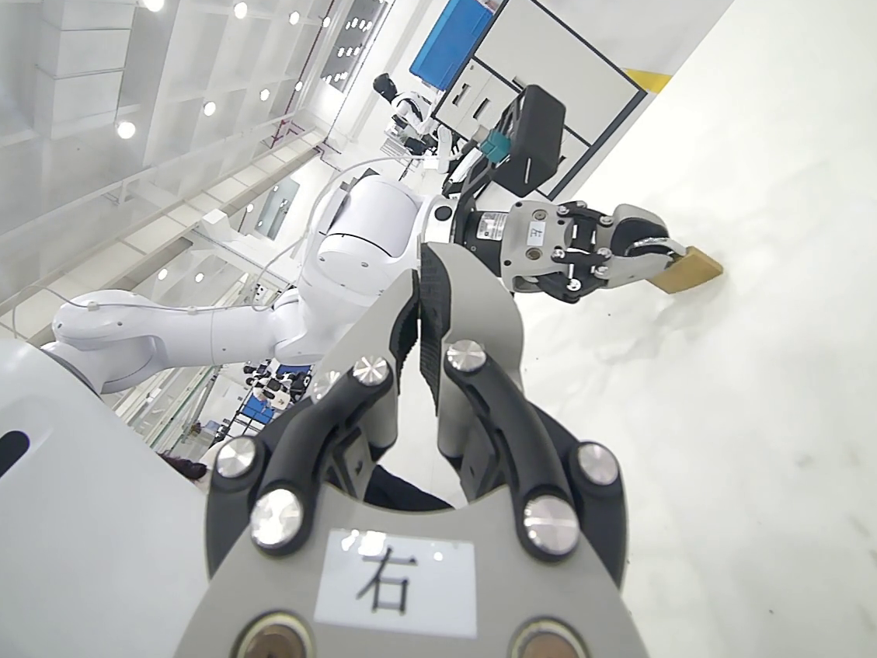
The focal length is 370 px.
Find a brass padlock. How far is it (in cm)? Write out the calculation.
Pixel: (690, 268)
Edge pixels: (667, 293), (709, 256)
Size in pixels = sqrt((709 - 667)^2 + (293 - 256)^2) = 56 px
True size ≈ 4.0 cm
Distance = focal length * true size / size in pixels = 370 * 4.0 / 56 = 26.4 cm
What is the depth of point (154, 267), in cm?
434.3
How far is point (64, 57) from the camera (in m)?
2.587
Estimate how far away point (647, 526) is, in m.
0.216
